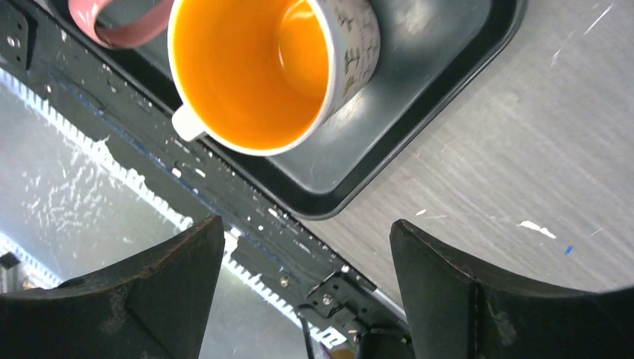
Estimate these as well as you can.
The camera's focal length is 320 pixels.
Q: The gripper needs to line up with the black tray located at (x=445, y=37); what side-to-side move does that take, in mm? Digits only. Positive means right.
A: 94
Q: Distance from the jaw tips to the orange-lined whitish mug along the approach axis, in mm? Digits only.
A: 140
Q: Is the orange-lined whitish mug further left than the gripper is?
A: Yep
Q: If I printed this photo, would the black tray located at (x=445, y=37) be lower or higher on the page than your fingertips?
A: Higher
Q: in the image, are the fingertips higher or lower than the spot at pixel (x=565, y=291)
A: Higher
